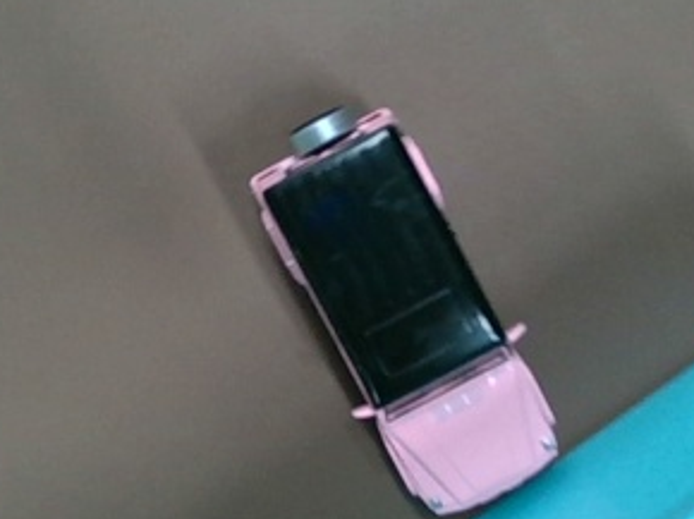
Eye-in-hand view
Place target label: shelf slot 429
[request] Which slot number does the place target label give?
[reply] The label gives slot 429.
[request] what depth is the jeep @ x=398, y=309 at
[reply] roughly 26.4cm
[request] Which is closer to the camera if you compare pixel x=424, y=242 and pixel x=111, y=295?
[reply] pixel x=424, y=242
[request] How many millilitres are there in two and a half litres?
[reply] 2,500 millilitres
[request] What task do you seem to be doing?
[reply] I can't tell for sure, but I may be about to pick up the toy that's below me.
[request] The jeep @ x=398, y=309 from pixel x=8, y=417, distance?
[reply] roughly 14.2cm
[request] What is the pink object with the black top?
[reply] It is a toy car that looks like a jeep or SUV.
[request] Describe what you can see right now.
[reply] A pink toy car with a black roof is seen from above on a brownish-grey surface, with something turquoise in the bottom right corner.
